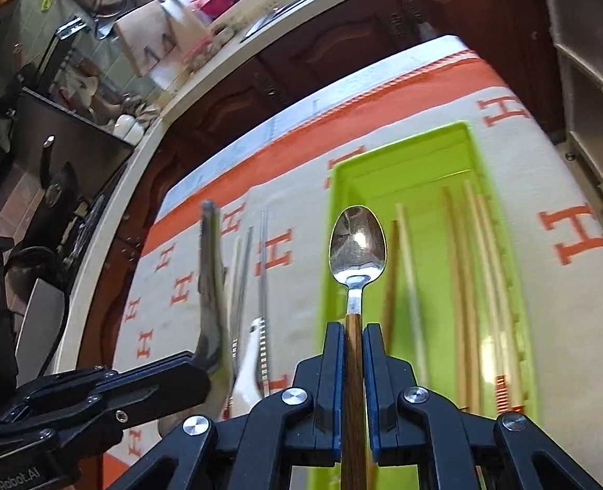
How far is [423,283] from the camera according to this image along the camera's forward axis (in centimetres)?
23.8

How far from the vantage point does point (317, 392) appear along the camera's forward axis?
0.081 meters

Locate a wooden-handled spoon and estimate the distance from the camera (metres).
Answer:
[358, 249], 0.160 metres

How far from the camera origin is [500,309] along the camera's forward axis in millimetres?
186

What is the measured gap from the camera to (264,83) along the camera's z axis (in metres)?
0.896

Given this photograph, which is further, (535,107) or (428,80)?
(535,107)

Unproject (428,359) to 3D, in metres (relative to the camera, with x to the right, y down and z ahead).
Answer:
(0.089, 0.082, 0.205)

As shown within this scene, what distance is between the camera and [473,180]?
0.252 metres

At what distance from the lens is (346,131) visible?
41.8cm

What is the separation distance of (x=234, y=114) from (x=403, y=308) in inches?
37.24

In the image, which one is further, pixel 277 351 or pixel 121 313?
pixel 121 313

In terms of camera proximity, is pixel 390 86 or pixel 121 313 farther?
pixel 121 313

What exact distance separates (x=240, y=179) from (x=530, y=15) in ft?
3.073

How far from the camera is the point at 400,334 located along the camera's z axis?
0.228 m

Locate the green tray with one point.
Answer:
(479, 176)

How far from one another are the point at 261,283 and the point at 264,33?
0.757m

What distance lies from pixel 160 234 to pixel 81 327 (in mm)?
280

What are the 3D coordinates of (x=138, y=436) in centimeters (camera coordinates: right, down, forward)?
(-26.5, 28.6, 38.1)

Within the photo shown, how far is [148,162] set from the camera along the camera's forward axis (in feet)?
2.978
